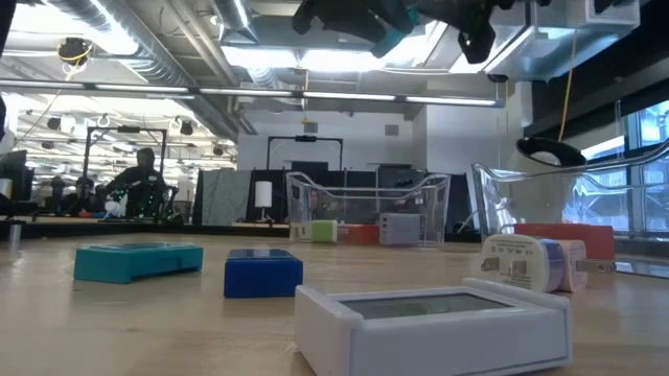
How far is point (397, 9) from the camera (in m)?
0.354
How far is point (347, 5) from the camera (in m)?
0.380
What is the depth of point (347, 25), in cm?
37.9
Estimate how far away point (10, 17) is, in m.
0.391
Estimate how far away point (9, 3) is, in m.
0.387
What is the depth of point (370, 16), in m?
0.392
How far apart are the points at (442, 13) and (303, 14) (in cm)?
15.8
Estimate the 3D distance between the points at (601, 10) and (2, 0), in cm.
66.5
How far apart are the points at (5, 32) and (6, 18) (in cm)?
1.6
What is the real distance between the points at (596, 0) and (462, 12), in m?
0.145
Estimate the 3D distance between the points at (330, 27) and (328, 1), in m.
0.027
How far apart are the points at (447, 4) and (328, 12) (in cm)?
14.3
